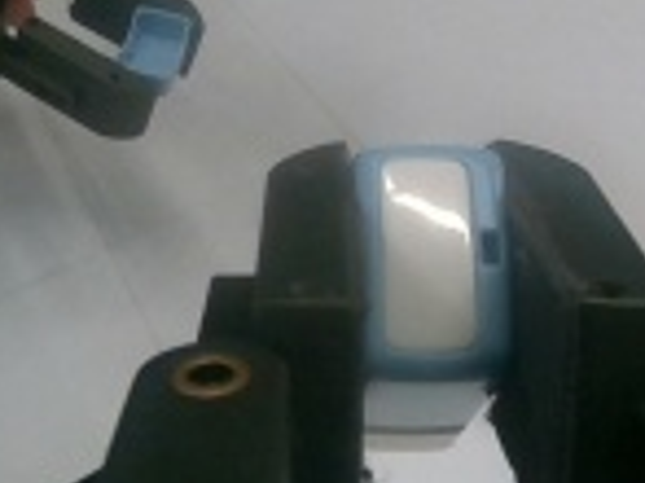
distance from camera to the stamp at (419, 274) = 0.09 m
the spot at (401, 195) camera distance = 0.09 m
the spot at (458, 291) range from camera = 0.09 m
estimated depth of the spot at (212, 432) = 0.07 m
